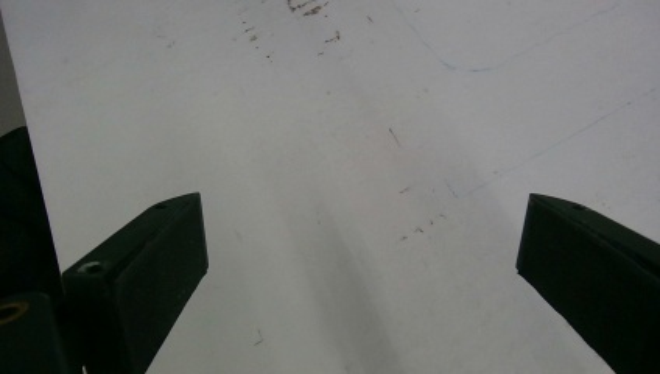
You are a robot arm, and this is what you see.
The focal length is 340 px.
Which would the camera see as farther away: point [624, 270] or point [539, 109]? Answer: Point [539, 109]
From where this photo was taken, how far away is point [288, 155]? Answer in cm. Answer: 23.5 centimeters
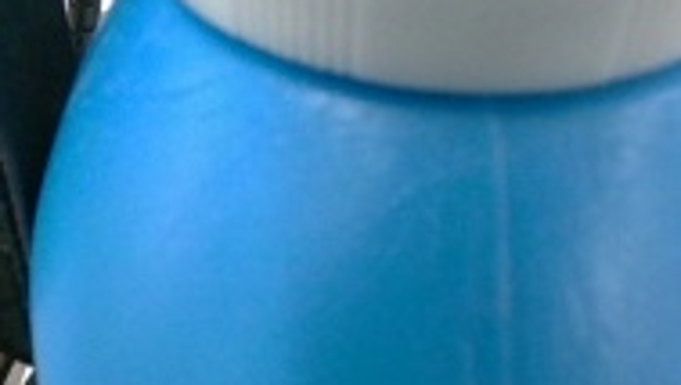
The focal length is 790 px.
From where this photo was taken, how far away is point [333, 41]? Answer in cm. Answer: 5.3 centimeters
